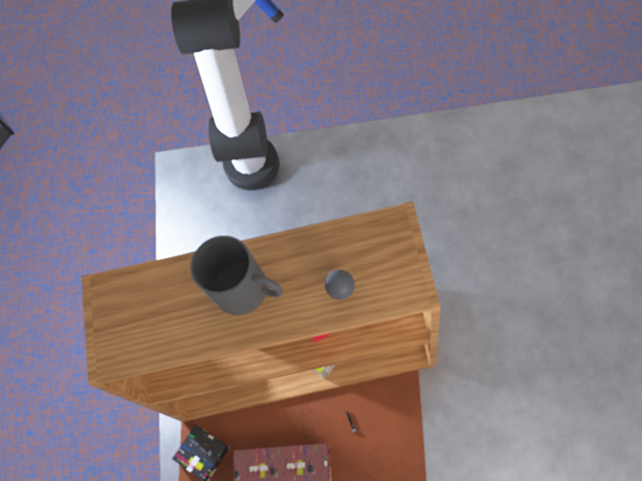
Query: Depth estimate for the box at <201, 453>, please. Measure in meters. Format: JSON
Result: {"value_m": 1.40}
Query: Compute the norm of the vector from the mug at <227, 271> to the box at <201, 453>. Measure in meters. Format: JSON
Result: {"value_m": 0.49}
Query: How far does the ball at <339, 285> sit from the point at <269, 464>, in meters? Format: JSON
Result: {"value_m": 0.51}
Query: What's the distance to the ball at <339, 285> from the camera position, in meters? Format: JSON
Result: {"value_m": 1.01}
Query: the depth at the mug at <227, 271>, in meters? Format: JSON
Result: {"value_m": 1.08}
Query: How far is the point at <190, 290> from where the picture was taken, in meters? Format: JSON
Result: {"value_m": 1.08}
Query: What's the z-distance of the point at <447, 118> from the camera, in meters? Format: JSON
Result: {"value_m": 1.62}
